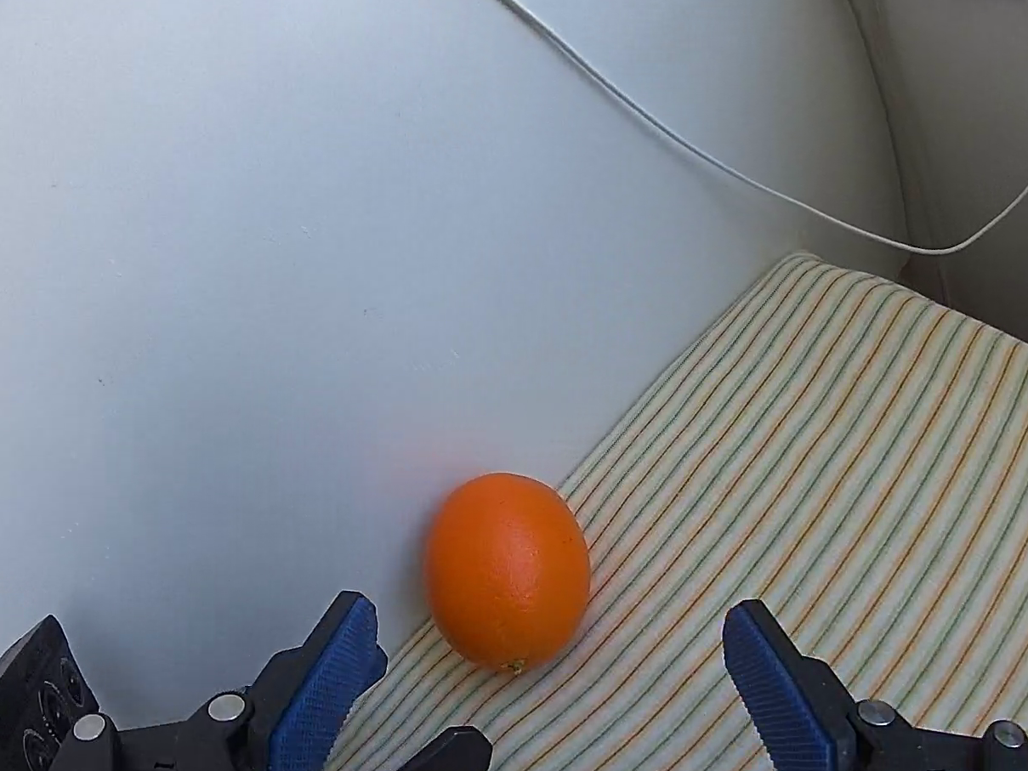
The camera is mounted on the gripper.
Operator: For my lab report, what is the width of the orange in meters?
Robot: approximately 0.059 m
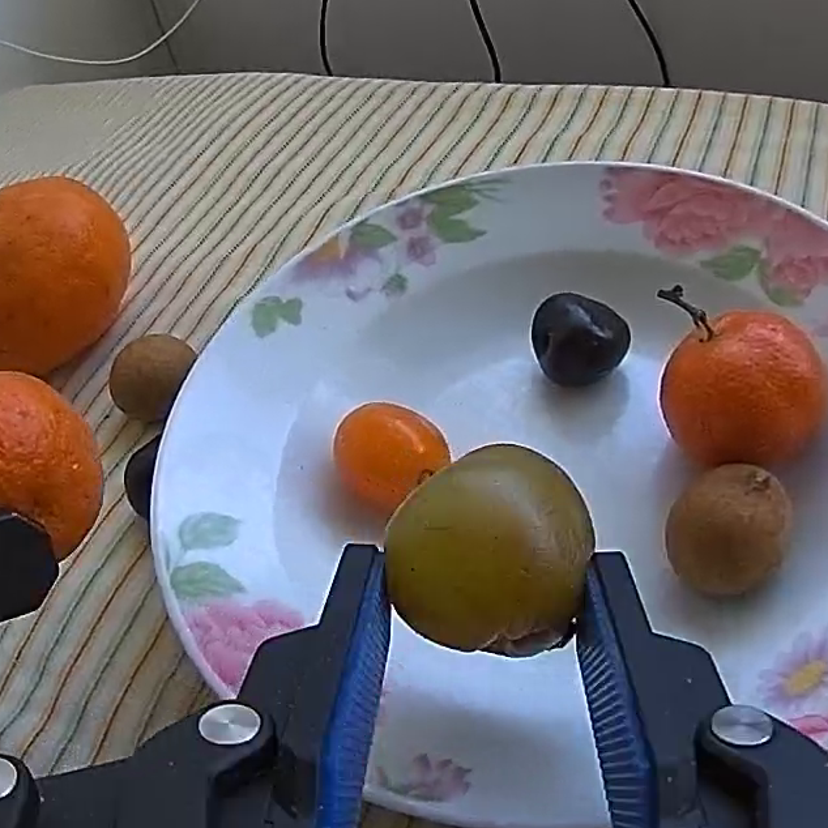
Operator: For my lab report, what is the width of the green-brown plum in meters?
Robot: approximately 0.030 m
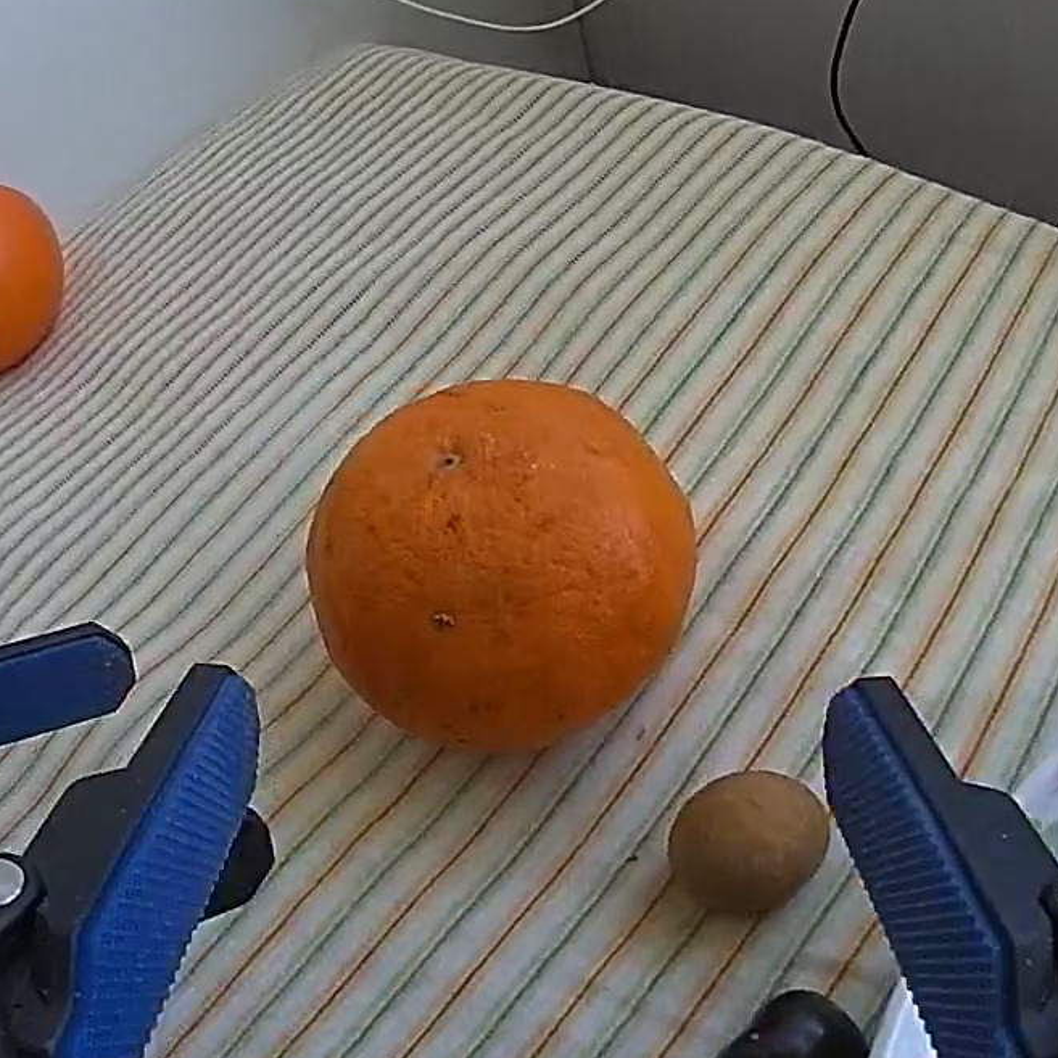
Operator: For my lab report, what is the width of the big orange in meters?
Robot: approximately 0.068 m
